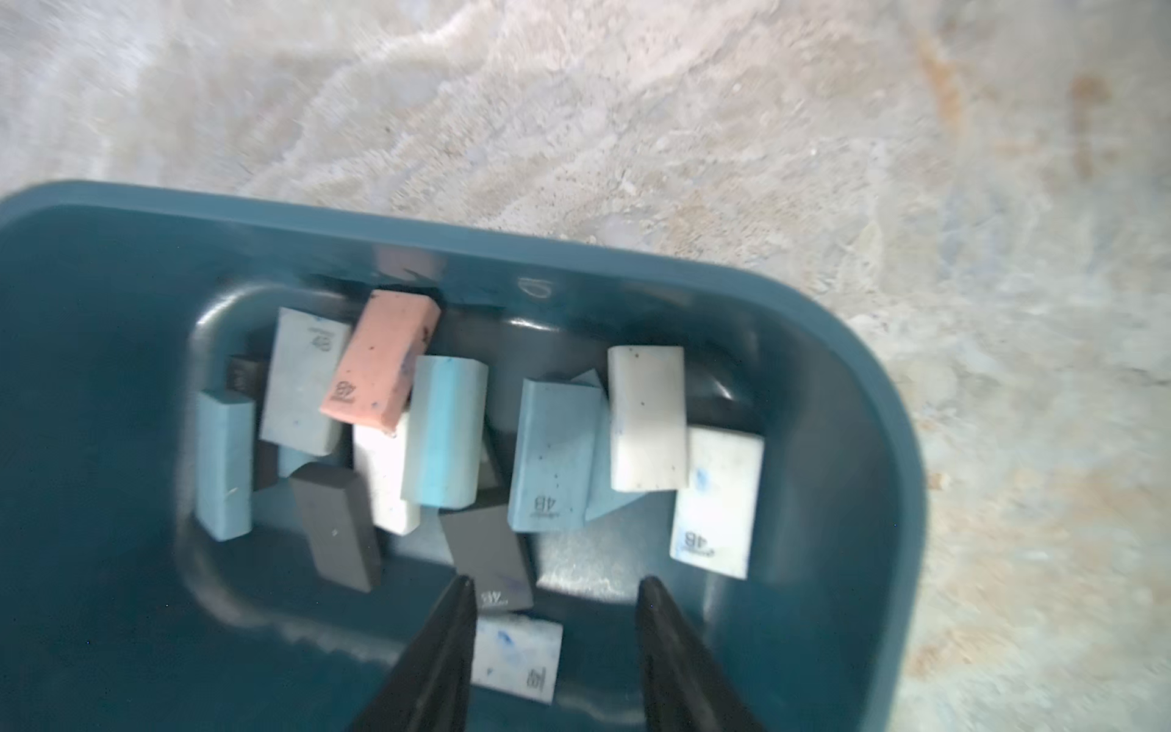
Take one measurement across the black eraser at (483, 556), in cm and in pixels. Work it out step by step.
Real size ≈ 2.5 cm
Opposite edges: (454, 566), (523, 545)
Size in pixels = sqrt((523 - 454)^2 + (566 - 545)^2) = 72 px
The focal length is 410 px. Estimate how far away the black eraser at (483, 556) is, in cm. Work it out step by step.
Distance from the camera = focal length * real size / size in pixels = 410 * 2.5 / 72 = 14.2 cm
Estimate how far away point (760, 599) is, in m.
0.130
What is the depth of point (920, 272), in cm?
13.8
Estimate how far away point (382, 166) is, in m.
0.155
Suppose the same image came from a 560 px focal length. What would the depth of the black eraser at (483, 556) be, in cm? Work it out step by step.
Distance from the camera = focal length * real size / size in pixels = 560 * 2.5 / 72 = 19.4 cm
